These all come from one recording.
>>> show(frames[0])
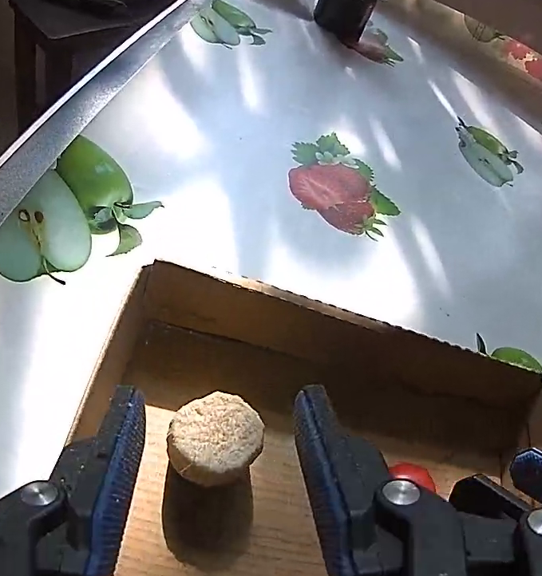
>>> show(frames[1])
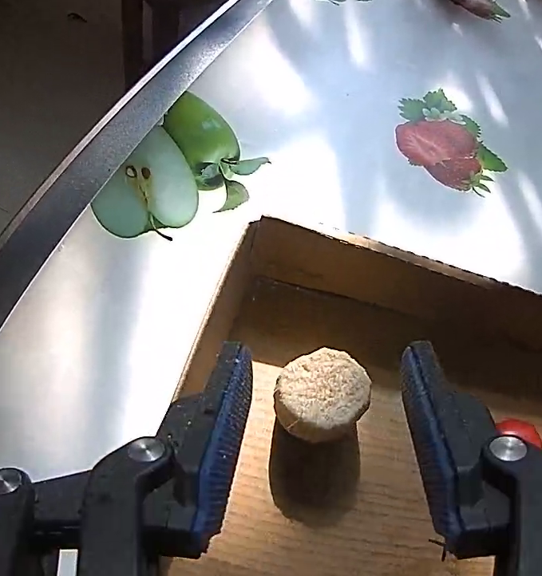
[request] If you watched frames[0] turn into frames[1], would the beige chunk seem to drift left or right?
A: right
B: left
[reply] A
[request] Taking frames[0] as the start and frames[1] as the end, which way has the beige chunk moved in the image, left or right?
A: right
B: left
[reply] A
